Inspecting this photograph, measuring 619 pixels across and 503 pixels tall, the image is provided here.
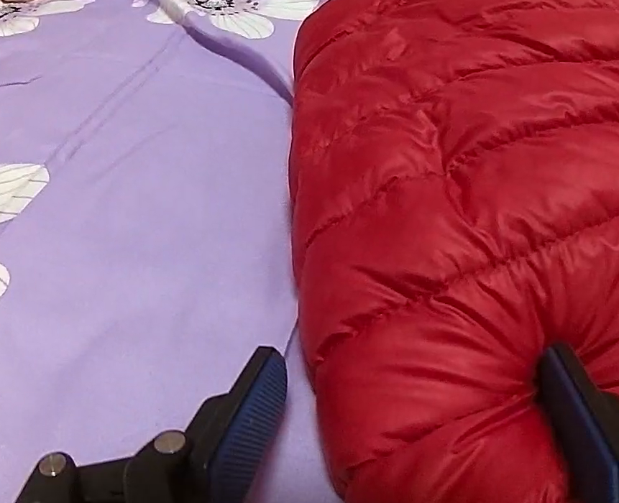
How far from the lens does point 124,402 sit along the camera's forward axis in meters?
0.138

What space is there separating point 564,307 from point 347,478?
0.241 feet

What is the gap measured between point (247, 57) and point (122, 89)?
0.109 metres

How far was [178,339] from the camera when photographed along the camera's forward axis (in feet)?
0.526

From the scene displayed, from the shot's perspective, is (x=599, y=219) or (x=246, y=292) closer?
(x=599, y=219)

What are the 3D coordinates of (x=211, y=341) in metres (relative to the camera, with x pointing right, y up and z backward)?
(-0.038, -0.033, -0.162)

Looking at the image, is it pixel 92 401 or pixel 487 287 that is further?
pixel 92 401

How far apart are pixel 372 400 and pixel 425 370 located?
0.051 feet

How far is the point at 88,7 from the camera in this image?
0.436m

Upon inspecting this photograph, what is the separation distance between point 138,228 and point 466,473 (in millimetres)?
171

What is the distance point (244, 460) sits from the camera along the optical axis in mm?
91

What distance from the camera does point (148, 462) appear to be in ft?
0.243

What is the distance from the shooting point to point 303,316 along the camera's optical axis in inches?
5.79

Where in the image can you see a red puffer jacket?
(507, 174)

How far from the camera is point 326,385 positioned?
12.4 cm

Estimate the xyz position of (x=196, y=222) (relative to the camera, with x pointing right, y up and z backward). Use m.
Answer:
(-0.054, 0.013, -0.206)

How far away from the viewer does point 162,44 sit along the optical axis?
0.360 metres

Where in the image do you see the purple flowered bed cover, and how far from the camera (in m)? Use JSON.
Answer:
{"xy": [75, 174], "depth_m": 0.218}

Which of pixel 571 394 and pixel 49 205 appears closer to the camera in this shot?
pixel 571 394
